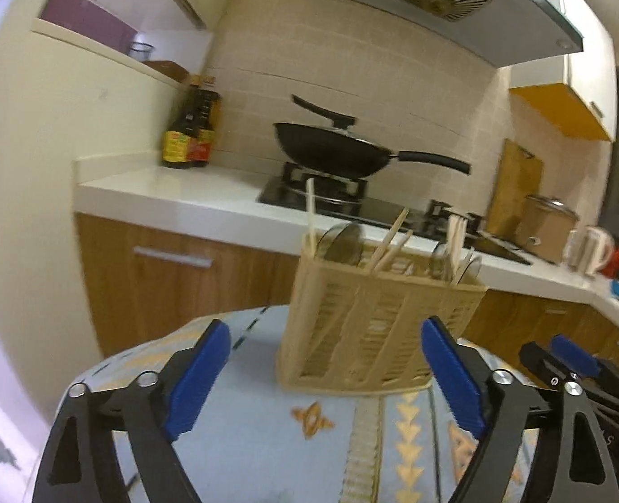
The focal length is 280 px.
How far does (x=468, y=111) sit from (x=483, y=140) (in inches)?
5.72

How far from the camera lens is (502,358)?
60.9cm

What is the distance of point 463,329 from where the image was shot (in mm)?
254

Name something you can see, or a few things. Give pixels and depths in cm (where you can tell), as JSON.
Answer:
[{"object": "beige slotted utensil basket", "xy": [372, 325], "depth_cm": 22.6}, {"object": "pot", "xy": [547, 226], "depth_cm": 76.2}, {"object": "patterned blue cloth", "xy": [282, 446], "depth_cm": 19.0}, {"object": "white counter", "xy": [183, 194]}, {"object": "range hood", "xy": [439, 1]}, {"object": "black wok", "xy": [336, 149], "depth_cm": 57.1}]

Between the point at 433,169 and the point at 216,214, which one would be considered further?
the point at 433,169

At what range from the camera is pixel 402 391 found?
0.895 feet

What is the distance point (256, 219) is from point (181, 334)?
19.7 cm

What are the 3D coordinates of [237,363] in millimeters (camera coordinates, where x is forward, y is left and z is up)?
(269, 78, -119)

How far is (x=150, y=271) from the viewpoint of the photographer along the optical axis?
1.409 feet

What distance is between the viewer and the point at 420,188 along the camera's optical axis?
3.325 feet

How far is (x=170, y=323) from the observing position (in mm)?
472

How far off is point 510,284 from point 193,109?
934 mm

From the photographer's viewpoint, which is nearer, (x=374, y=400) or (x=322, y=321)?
(x=322, y=321)

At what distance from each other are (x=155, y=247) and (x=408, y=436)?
448 millimetres

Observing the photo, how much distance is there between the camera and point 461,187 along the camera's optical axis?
1.021 m

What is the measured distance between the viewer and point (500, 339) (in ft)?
1.890

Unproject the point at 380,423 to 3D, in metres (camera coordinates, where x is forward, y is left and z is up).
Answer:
(0.230, -0.068, -0.172)

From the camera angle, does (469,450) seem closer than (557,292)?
Yes
